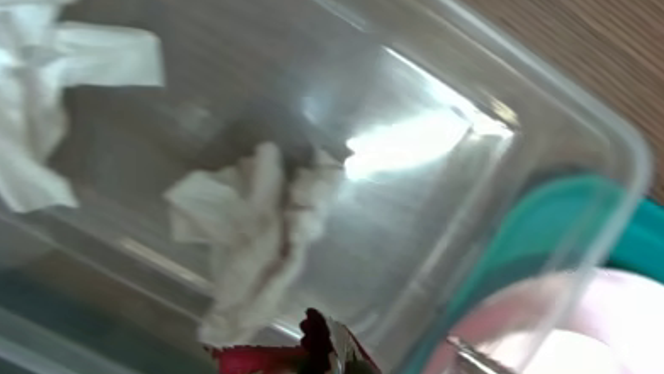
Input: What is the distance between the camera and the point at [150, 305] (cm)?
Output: 30.0 centimeters.
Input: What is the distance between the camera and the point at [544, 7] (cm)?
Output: 28.2 centimeters.
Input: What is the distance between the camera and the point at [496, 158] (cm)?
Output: 29.6 centimeters.
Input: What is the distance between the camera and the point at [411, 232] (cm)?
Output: 30.1 centimeters.
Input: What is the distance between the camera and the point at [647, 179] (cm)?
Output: 30.4 centimeters.
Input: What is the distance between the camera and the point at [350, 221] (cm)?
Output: 29.8 centimeters.
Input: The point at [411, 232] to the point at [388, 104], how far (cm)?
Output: 7.0 centimeters.
